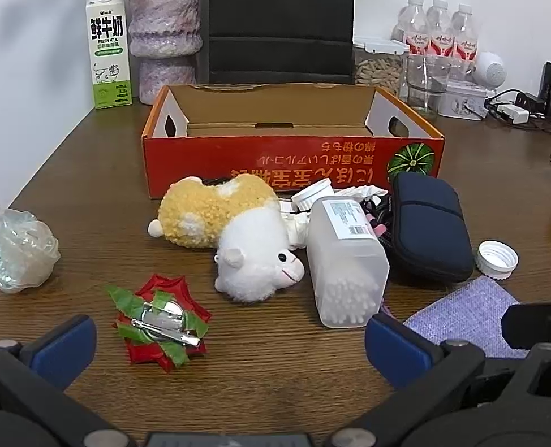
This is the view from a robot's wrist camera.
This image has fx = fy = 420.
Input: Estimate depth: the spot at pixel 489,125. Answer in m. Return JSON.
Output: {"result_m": 0.748}
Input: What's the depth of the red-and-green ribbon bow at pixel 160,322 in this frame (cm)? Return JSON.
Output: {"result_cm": 25.2}
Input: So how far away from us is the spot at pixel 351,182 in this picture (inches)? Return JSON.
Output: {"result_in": 18.1}
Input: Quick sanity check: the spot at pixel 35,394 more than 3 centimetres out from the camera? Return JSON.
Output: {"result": true}
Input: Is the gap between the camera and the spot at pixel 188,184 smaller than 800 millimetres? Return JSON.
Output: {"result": true}
